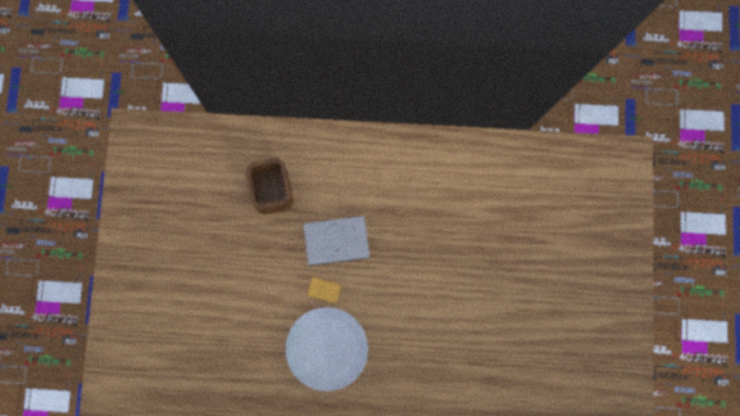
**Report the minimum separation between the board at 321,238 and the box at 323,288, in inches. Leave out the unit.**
1

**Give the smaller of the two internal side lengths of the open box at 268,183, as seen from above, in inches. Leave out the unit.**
2

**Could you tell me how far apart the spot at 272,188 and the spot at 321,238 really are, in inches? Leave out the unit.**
5

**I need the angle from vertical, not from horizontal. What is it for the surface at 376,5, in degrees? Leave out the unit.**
0

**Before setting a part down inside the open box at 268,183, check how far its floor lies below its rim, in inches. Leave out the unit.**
2

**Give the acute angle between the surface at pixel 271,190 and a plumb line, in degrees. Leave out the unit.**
90

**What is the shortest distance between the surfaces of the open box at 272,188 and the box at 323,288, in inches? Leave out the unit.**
6

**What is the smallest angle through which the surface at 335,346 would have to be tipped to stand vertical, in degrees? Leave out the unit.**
90

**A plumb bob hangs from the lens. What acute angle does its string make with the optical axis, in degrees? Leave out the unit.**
12

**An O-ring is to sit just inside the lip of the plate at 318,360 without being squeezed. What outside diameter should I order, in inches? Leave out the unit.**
6

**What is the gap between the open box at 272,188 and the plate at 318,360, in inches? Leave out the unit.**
8

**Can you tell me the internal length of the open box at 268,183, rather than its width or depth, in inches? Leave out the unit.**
3

